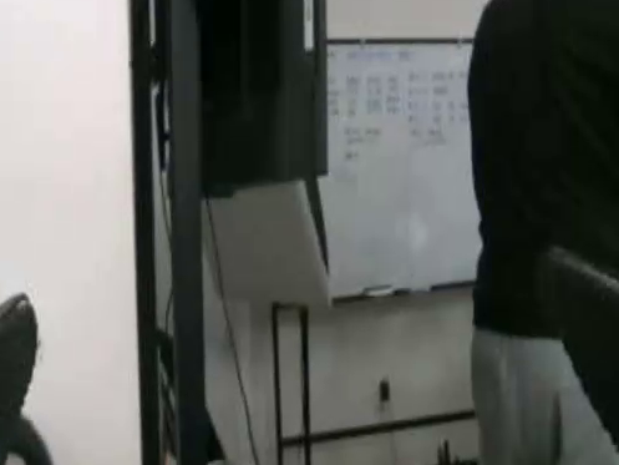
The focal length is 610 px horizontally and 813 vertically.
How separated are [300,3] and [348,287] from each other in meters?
2.23

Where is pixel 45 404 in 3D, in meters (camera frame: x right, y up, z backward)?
(-0.302, -0.148, -0.660)

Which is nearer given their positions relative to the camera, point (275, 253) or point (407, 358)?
point (275, 253)

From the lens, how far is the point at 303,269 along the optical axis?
1.91m

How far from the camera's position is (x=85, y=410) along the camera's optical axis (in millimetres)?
677

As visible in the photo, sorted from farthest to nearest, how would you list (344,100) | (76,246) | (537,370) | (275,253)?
1. (344,100)
2. (275,253)
3. (537,370)
4. (76,246)

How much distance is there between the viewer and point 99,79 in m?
0.66

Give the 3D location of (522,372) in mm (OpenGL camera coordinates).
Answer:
(416, -207, -1259)

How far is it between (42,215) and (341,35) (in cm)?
246.4

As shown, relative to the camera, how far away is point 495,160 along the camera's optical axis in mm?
1314

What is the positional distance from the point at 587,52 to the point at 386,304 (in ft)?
6.45

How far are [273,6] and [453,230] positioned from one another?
7.895 ft

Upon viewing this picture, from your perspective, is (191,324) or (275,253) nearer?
(191,324)

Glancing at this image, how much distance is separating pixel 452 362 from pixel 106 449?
268.7cm

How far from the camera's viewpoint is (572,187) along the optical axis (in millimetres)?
1207

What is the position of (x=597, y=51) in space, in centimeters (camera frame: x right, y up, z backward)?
(51.5, 24.6, -116.9)

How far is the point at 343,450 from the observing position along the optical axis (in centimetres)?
304.6

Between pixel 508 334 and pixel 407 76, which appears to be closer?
pixel 508 334

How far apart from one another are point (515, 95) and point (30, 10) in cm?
94.1

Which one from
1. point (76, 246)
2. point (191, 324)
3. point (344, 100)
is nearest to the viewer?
point (76, 246)

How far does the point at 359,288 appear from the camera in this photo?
2.93m

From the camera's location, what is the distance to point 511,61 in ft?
4.14

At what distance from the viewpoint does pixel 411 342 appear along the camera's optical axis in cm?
312.5
